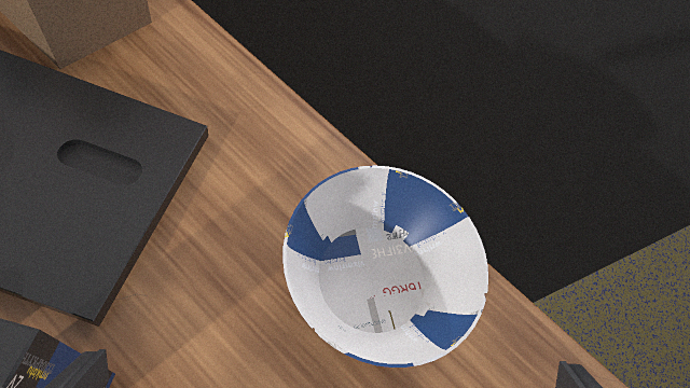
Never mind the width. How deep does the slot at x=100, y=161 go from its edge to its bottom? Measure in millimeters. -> 4
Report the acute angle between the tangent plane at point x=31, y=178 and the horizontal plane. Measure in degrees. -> 0
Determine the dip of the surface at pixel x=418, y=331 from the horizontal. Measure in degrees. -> 54
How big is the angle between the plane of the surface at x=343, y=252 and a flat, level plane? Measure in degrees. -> 0
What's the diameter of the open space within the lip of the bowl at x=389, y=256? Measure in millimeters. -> 90
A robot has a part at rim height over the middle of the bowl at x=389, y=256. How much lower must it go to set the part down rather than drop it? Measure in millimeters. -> 30
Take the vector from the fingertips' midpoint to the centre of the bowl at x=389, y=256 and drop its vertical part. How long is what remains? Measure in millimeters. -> 68
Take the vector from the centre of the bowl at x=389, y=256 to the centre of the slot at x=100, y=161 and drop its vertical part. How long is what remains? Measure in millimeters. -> 146
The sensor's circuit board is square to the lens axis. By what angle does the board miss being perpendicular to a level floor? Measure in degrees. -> 60
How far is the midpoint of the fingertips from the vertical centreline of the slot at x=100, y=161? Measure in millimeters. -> 148
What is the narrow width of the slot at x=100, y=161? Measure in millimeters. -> 15
